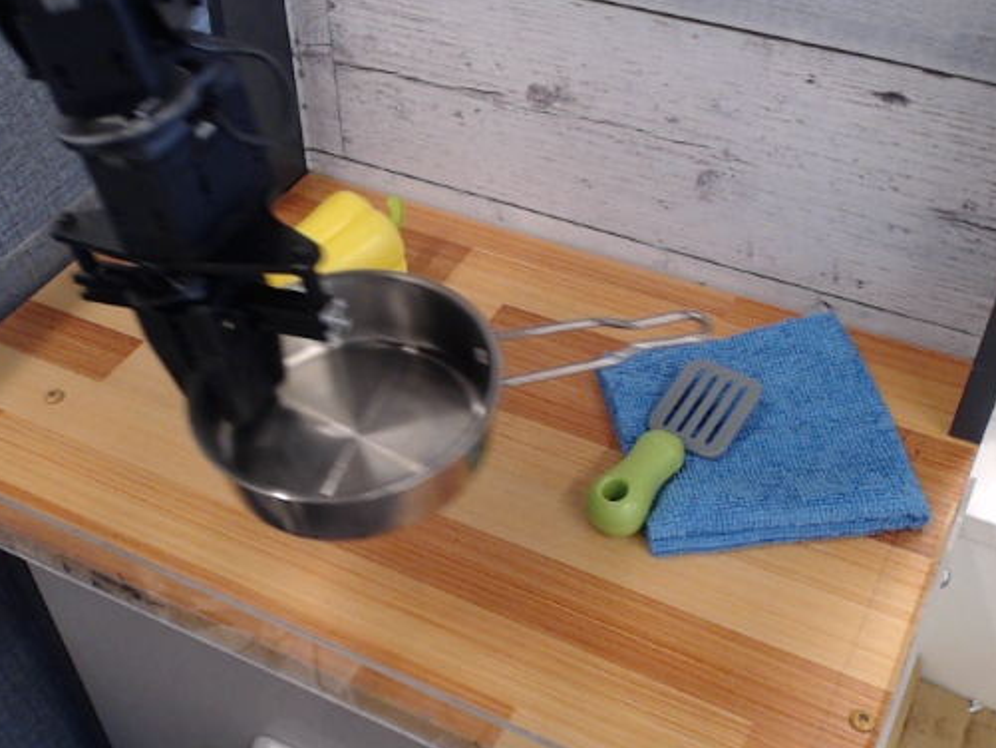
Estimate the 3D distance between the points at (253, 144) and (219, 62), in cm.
2.7
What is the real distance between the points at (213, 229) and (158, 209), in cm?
2.0
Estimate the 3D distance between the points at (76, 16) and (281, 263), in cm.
8.3
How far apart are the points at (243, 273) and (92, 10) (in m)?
0.081
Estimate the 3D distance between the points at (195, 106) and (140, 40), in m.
0.026
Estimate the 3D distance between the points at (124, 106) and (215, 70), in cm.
3.3
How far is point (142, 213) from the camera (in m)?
0.350
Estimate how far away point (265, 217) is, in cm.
36.7
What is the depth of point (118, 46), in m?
0.317
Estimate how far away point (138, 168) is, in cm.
33.7
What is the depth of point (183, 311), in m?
0.384
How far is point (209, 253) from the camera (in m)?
0.358
